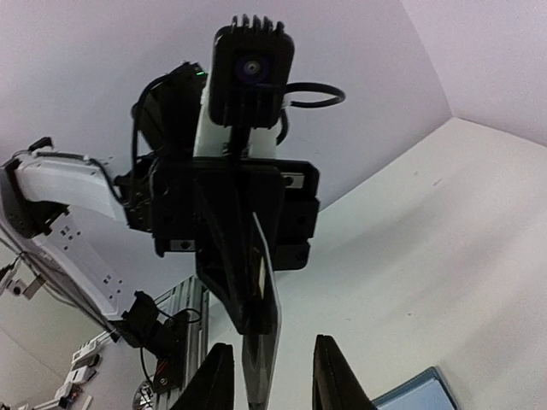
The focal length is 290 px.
What's the distance to the spot at (344, 79) from the camera position?
(A) 122.0cm (B) 55.5cm
B

What's the distance to the spot at (32, 213) from the camera position?
(A) 112.8cm (B) 31.2cm (C) 16.4cm (D) 59.3cm
B

What's the distance to the spot at (326, 294) from the camera position?
(A) 43.9cm (B) 67.7cm (C) 104.4cm (D) 161.0cm
A

What's the distance to the spot at (459, 394) from the camera position?
(A) 5.5cm (B) 40.4cm (C) 10.7cm (D) 20.8cm
D

What's the distance to the spot at (306, 68) from the camera position?
(A) 91.0cm (B) 53.7cm
B

What's the distance to the spot at (502, 169) from the camera position?
(A) 37.8cm (B) 60.5cm
A

